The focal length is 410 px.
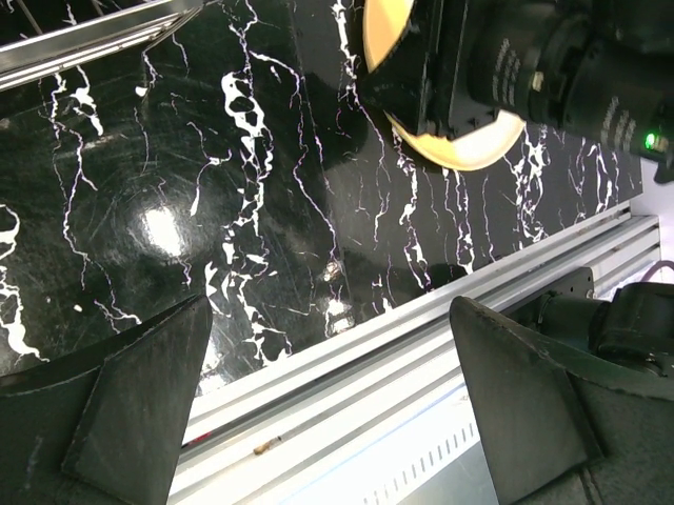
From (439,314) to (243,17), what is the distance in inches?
11.41

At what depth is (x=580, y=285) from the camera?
492mm

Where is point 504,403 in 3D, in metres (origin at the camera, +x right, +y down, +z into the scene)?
(0.042, 0.037, 0.103)

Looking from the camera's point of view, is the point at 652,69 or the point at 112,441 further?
the point at 652,69

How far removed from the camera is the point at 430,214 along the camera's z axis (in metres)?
0.371

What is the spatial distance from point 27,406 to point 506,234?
0.433 m

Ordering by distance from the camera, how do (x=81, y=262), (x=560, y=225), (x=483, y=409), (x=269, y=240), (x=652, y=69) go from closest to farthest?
(x=483, y=409) < (x=652, y=69) < (x=81, y=262) < (x=269, y=240) < (x=560, y=225)

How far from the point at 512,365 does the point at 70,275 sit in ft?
0.770

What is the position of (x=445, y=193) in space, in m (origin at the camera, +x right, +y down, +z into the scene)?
(0.099, -0.059, 0.380)

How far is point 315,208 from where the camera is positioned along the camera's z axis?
310 millimetres

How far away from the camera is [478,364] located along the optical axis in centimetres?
12.1

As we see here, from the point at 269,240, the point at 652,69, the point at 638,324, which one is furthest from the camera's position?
the point at 638,324

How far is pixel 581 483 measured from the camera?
0.074 metres

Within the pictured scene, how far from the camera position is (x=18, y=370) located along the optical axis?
0.721 ft

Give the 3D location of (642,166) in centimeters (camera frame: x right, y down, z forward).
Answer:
(43.6, -12.9, 58.2)

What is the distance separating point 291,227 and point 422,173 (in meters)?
0.137

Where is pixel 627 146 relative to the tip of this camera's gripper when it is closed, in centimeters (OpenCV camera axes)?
(12.9, -6.8, 3.0)

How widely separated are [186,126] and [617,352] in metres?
0.390

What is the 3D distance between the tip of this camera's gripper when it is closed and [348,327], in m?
0.186

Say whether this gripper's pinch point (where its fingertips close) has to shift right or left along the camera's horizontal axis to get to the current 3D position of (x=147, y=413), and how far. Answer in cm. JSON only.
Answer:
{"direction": "left", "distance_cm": 4.5}

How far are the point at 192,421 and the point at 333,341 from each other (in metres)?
0.115

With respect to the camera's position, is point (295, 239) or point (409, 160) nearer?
point (295, 239)

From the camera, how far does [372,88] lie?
0.292m

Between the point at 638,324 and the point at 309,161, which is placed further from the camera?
the point at 638,324

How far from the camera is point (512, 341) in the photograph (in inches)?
3.94

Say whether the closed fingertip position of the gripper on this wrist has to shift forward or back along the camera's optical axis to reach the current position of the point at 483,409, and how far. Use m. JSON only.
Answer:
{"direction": "back", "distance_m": 0.031}

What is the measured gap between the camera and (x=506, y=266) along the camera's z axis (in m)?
0.438
